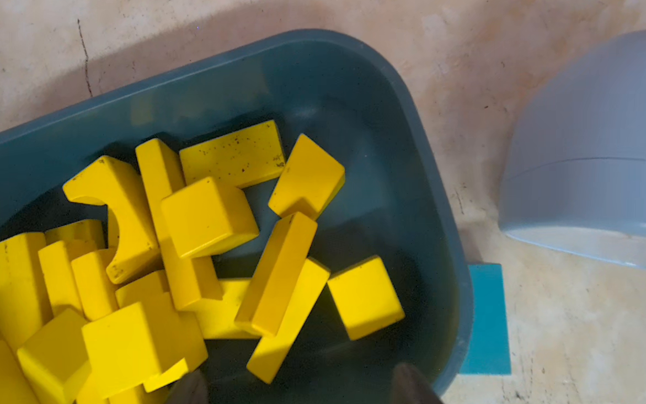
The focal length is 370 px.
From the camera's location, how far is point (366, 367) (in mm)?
196

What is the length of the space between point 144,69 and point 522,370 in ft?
0.946

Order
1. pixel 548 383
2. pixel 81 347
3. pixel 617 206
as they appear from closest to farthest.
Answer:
pixel 617 206 < pixel 81 347 < pixel 548 383

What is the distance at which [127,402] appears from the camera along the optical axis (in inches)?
6.92

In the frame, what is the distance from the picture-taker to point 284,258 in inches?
7.47

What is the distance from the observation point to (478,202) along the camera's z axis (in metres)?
0.225

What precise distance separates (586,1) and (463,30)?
2.92 inches

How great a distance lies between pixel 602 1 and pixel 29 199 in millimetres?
368

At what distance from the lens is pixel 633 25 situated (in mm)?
233

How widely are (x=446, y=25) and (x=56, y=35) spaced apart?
26.9cm

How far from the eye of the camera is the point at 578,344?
8.51 inches

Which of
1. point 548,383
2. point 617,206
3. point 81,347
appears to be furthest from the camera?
point 548,383

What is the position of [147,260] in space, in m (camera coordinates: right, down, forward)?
(-0.092, 0.028, 0.187)

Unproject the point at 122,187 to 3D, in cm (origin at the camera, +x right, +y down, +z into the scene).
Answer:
(-10.7, -0.7, 18.8)

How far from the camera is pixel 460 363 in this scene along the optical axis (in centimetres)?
15.6

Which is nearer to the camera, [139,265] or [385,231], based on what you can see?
[139,265]

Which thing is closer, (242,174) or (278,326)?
(278,326)

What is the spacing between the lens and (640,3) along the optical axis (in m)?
0.234

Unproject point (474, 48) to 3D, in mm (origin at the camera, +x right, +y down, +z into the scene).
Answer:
(93, -89, 235)

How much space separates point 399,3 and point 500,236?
149 millimetres

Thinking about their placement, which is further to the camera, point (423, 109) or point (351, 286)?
point (423, 109)

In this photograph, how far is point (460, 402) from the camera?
0.215 meters
